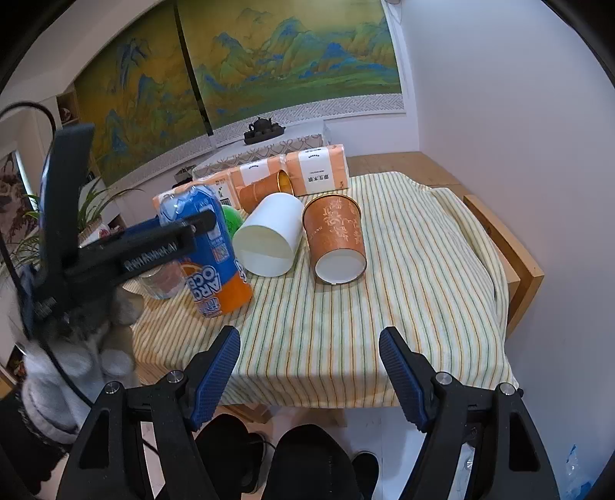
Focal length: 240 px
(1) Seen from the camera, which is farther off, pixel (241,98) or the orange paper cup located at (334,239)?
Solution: pixel (241,98)
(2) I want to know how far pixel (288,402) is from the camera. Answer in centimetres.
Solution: 22.3 cm
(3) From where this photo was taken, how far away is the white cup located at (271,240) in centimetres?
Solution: 25.6 cm
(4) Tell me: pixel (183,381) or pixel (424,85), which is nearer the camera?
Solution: pixel (183,381)
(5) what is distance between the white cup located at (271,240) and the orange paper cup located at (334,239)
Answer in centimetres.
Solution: 7.1 cm
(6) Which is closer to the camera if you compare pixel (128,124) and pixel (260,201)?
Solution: pixel (260,201)
